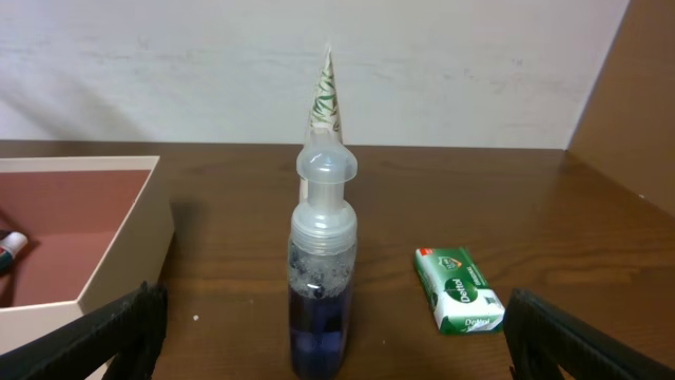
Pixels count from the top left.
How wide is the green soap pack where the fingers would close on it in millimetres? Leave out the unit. 54
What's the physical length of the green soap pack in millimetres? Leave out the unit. 85
